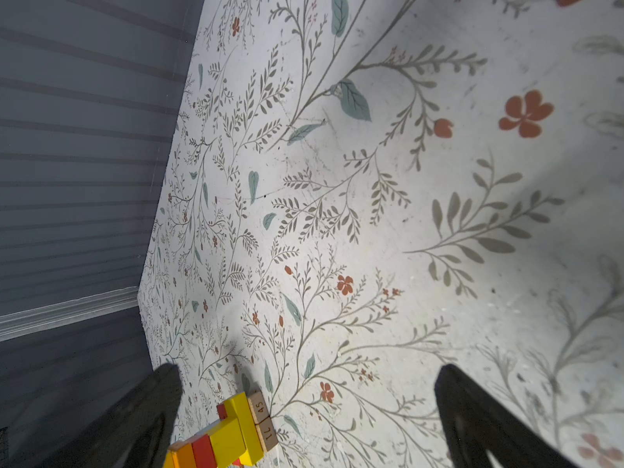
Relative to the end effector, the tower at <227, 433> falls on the left.
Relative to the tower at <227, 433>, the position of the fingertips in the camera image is higher.
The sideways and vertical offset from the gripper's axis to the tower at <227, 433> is 78 mm to the left and 198 mm down.
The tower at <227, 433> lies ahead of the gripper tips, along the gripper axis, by 85 mm.
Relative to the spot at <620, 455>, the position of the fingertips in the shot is higher.
